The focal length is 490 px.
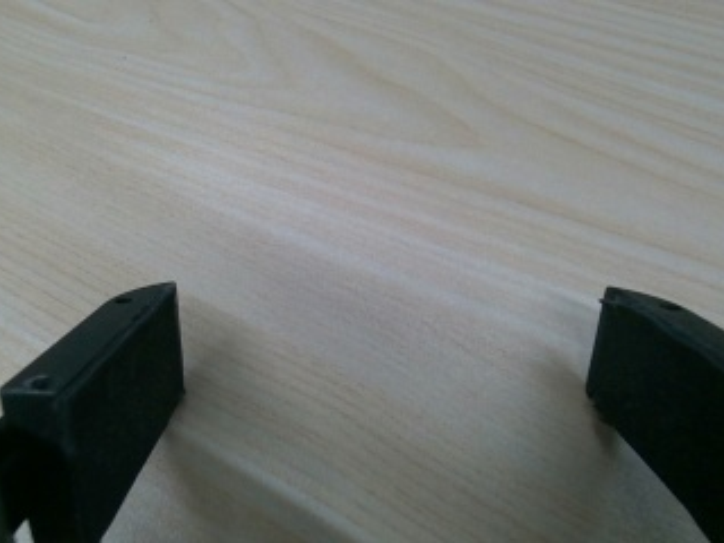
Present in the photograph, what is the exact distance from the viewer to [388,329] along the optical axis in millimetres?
107

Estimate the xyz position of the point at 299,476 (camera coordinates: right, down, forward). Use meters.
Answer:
(-0.012, 0.039, 0.092)

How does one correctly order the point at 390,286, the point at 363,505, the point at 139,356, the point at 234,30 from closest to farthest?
the point at 139,356 → the point at 363,505 → the point at 390,286 → the point at 234,30

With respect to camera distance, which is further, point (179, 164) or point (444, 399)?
point (179, 164)

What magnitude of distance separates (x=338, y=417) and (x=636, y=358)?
2.10 inches

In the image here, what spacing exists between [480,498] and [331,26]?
0.140m

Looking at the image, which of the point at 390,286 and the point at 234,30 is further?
the point at 234,30

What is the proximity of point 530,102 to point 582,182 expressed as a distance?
30 mm

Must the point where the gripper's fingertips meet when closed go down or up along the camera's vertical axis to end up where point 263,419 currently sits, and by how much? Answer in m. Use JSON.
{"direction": "down", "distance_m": 0.023}

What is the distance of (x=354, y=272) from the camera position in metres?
0.114

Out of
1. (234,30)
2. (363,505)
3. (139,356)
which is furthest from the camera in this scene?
(234,30)

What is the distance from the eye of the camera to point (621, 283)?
11.6 centimetres

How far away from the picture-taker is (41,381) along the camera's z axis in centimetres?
5.5

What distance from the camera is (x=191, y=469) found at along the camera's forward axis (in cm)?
9.2

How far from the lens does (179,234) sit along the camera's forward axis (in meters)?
0.117

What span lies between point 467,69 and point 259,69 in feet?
0.204

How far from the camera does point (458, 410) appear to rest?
99 millimetres

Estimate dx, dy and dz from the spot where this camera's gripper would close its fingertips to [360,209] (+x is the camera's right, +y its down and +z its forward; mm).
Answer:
(-3, -22, 9)

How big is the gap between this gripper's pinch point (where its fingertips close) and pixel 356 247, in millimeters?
13

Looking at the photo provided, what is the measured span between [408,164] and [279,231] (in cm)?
3.9

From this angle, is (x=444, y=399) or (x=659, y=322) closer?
(x=659, y=322)

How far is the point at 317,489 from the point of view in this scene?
91 millimetres

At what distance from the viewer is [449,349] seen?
0.106 m

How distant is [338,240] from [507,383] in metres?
0.049

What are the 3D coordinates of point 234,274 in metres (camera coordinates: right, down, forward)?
(-0.029, 0.001, 0.112)

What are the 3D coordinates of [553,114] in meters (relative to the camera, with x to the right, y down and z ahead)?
(0.054, -0.044, 0.141)

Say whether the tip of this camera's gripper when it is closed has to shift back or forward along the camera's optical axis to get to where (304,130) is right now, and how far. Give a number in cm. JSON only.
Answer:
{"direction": "forward", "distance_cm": 2.1}
